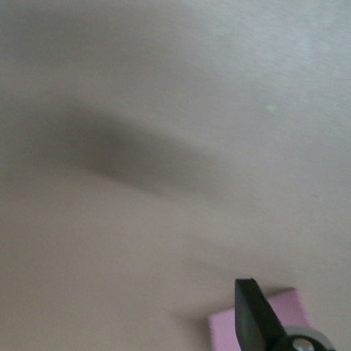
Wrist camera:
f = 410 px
After a 5 in push forward along its pointing axis, is the end effector still shy of the pink block seen at (225,346)? Answer: no
The pink block seen at (225,346) left of the gripper? Answer: no
